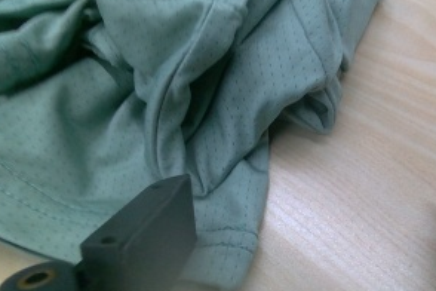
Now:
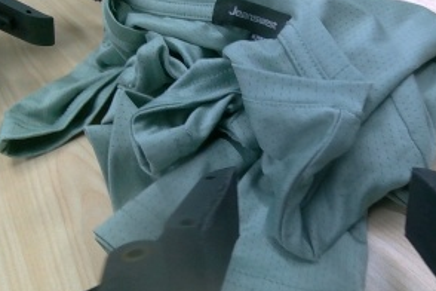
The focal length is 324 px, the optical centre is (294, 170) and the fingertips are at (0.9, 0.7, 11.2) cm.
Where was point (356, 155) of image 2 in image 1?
[245, 65]
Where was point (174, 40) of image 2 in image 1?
out of view
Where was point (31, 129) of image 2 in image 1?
out of view
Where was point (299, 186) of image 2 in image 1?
[172, 104]
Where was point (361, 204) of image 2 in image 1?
[255, 125]
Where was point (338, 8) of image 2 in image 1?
out of view
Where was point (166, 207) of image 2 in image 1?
[3, 141]
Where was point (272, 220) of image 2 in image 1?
[148, 151]
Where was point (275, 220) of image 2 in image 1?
[148, 148]
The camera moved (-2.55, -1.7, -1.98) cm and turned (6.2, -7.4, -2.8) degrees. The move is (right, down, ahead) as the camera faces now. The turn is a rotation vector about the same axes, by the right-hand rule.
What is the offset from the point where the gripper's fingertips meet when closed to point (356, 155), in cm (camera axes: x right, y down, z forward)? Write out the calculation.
Match in image 1: (245, 65)
Lens distortion: small
Without the rotation = (245, 65) rotated by (-6.2, 7.4, 2.8) degrees = (292, 102)
Disparity in x = 292 - 356 = -64 px
Pixels from centre = 292 - 294 = -2 px
Depth = (focal length × move right - pixels from centre × move ahead) / disparity = (324 × (-2.55) - (-2) × (-1.98)) / (-64) = (-826.2 - 3.96) / (-64) = -830.16 / (-64) = 13.0 cm
Right of the camera = (x - centre x) × depth / focal length = (356 - 294) × 13.0 / 324 = 2.5 cm
Down from the camera = (y - centre y) × depth / focal length = (155 - 170) × 13.0 / 324 = -0.6 cm
Offset = (right, down, depth) - fingertips = (2.5, -0.6, 13.0) - (0.9, 0.7, 11.2) = (1.6, -1.3, 1.8) cm
Between the fingers? no
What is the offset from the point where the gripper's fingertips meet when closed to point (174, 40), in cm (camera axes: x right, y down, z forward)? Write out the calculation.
Match in image 1: out of view, so can't triangulate
Estimated depth ≈ 17.9 cm
Right of the camera = (x - centre x) × depth / focal length = (174 - 294) × 17.9 / 324 = -6.6 cm
Down from the camera = (y - centre y) × depth / focal length = (40 - 170) × 17.9 / 324 = -7.2 cm
Offset = (right, down, depth) - fingertips = (-6.6, -7.2, 17.9) - (0.9, 0.7, 11.2) = (-7.5, -7.9, 6.7) cm
Between the fingers? no
